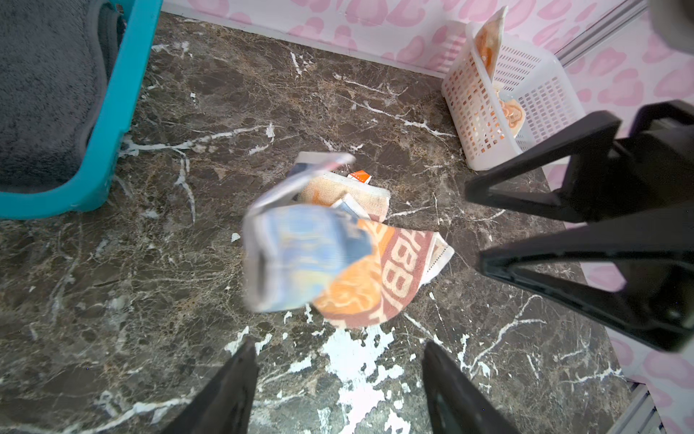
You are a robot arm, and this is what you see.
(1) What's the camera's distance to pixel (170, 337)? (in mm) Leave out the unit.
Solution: 226
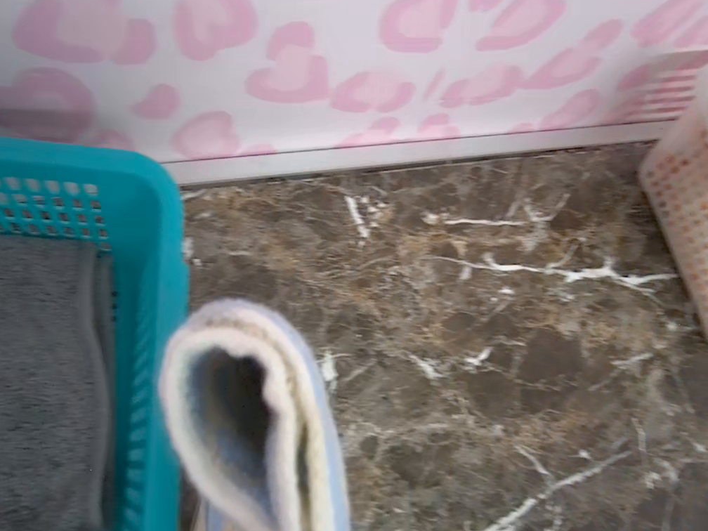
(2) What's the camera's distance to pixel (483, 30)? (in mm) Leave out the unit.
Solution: 380
